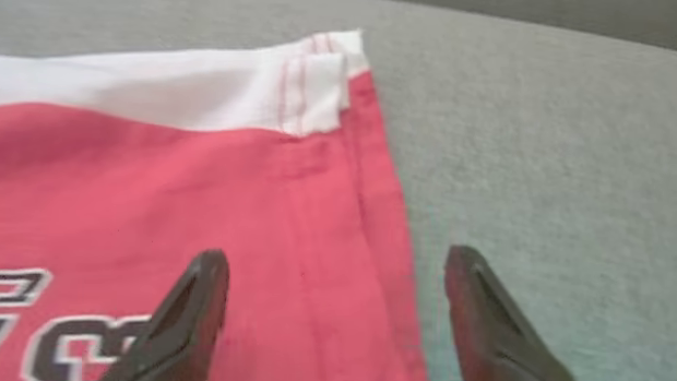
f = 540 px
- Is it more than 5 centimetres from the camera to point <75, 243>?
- yes
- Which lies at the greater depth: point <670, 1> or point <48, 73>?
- point <670, 1>
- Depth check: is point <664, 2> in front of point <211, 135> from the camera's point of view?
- no
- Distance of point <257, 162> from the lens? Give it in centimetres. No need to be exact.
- 14 centimetres
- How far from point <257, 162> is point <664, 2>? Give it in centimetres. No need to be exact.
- 35 centimetres
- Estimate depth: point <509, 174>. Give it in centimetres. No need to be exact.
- 16 centimetres
